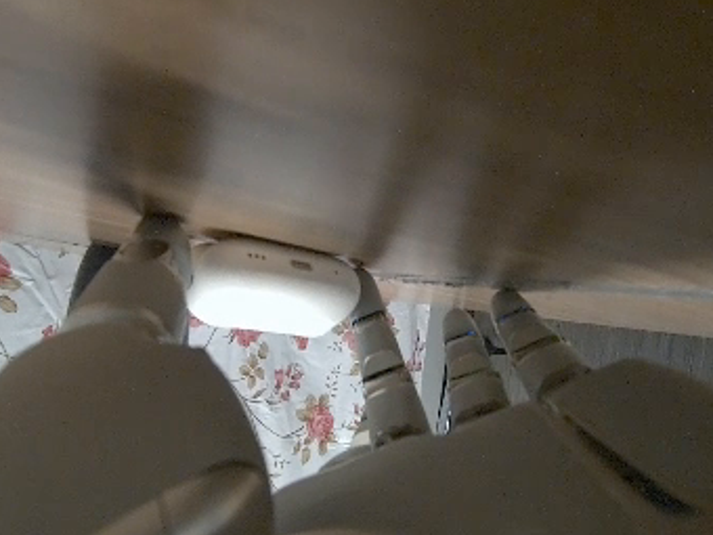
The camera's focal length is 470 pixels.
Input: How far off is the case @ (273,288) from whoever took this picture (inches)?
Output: 5.7 in.
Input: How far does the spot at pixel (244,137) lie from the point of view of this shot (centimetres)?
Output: 5.9 cm.
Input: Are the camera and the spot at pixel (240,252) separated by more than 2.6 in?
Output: Yes.
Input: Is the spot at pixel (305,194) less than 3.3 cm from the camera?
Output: No.
